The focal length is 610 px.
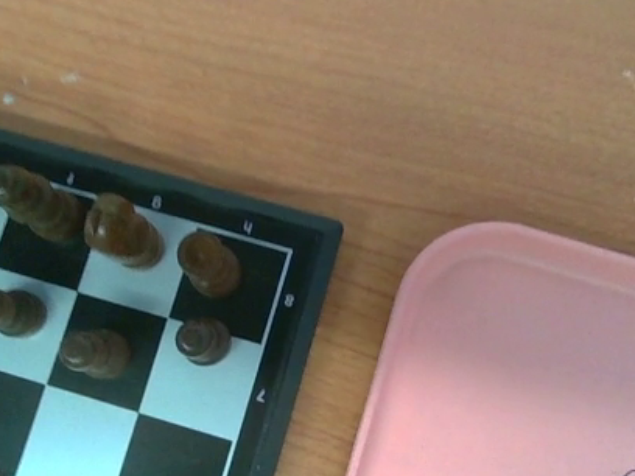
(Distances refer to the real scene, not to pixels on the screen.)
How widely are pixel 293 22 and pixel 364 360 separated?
0.130m

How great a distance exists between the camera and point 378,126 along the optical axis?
0.751 feet

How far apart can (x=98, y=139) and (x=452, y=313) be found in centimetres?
14.3

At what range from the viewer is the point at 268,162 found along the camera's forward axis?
0.740ft

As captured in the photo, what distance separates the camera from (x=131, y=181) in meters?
0.206

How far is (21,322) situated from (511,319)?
16.0 centimetres

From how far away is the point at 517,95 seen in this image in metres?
0.232

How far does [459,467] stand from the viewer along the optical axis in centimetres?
19.8

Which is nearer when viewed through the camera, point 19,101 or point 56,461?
point 56,461

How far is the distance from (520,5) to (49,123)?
184mm

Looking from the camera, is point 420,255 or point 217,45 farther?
point 217,45

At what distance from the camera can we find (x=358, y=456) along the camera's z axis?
18.9cm

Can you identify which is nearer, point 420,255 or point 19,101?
point 420,255

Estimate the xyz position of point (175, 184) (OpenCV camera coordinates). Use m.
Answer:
(-0.048, -0.018, 0.208)

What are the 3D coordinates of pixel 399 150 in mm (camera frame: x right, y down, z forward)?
(30, -32, 227)

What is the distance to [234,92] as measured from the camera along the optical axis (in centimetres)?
23.2

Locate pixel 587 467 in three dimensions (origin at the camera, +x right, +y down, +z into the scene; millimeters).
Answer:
(90, 77, 198)

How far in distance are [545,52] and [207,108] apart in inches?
5.04

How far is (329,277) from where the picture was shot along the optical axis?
0.201m

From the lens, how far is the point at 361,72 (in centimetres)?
23.4

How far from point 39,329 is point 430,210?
0.457ft
